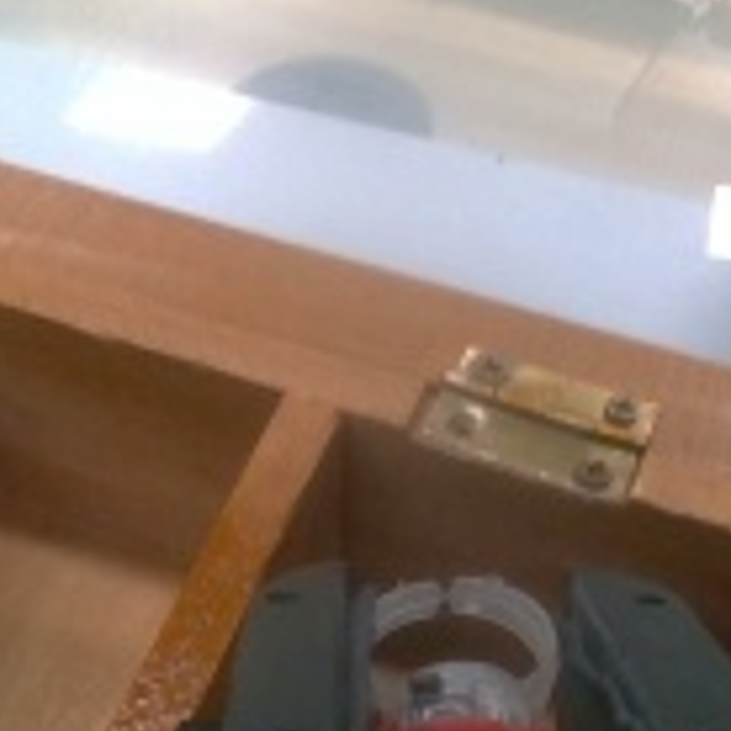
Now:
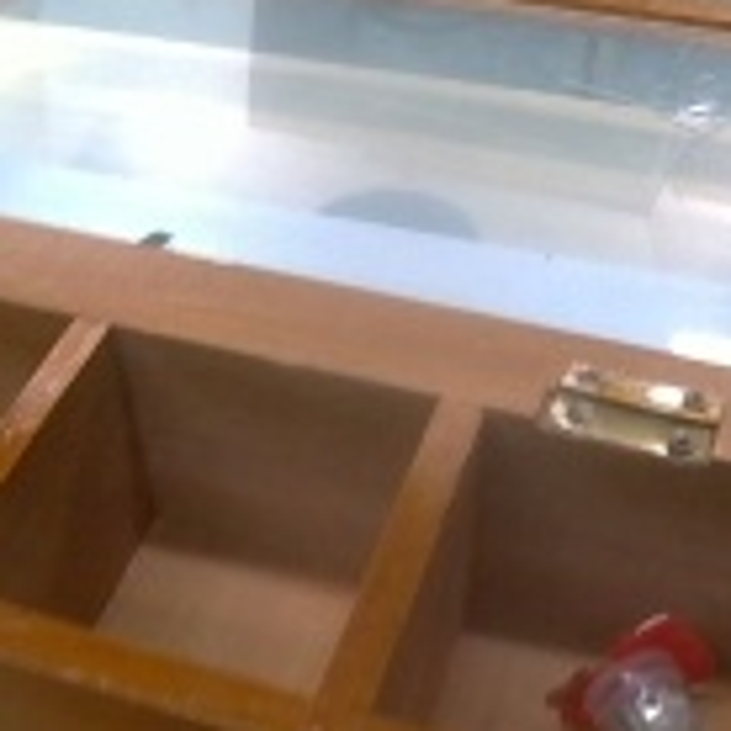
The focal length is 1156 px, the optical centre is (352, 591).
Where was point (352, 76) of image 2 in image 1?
out of view
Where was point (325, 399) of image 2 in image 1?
[150, 379]
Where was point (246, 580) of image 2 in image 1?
[87, 571]
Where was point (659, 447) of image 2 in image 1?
[565, 475]
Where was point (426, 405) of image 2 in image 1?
[269, 400]
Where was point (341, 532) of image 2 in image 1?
[193, 527]
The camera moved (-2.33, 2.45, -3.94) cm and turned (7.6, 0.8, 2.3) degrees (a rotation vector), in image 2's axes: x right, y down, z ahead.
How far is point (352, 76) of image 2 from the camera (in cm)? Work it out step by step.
Match in image 1: out of view, so can't triangulate
Depth by eye ≈ 30.1 cm
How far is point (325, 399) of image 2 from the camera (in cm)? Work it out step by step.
Match in image 1: (150, 379)
Lens distortion: small
With the camera's turn undone = (150, 379) rotated by (-7.6, -0.8, -2.3) degrees = (131, 543)
Parallax in x = 131 − 325 = -194 px
Pixels from centre = 131 − 352 = -221 px
Depth = (focal length × move right − pixels from centre × move ahead) / parallax = (1156 × (-2.33) − (-221) × (-3.94)) / (-194) = (-2693.48 − 870.74) / (-194) = -3564.22 / (-194) = 18.4 cm
